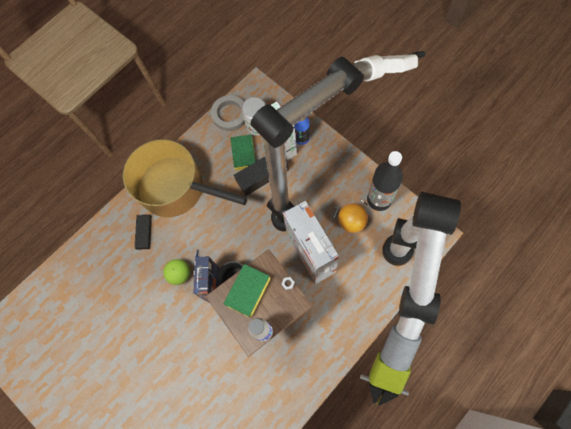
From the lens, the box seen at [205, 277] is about 1.21 m away.
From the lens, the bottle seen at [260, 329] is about 0.95 m away.
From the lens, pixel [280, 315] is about 1.10 m away.
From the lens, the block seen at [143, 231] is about 1.42 m away.
